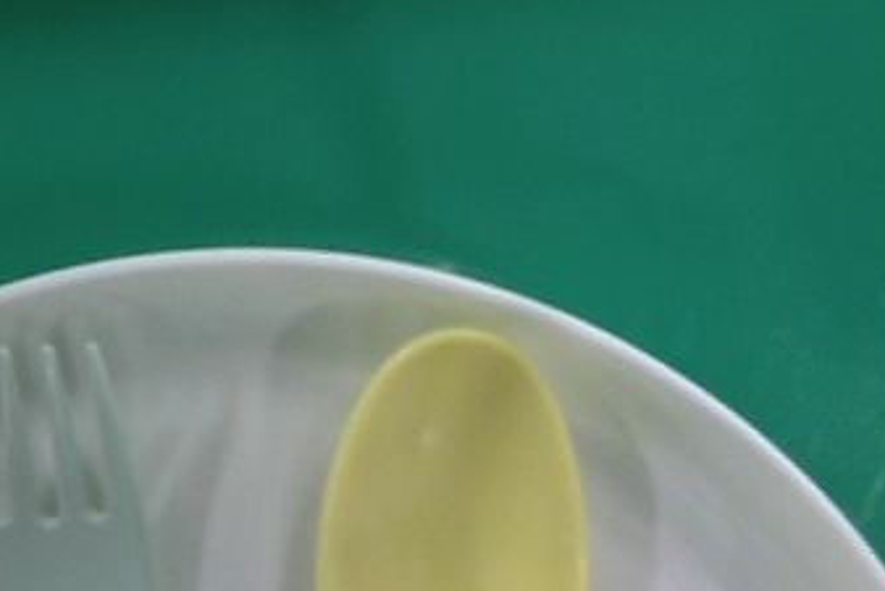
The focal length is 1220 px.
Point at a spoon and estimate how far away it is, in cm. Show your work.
Position in the image: (455, 508)
Endpoints: (319, 569), (586, 569)
Span in the image = 586 - 319 = 267 px
Actual span ≈ 3.3 cm
Depth = focal length · actual span / span in the image = 1220 · 3.3 / 267 = 15.1 cm
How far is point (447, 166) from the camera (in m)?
0.16
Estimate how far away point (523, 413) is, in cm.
14.9
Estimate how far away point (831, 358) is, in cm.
16.4
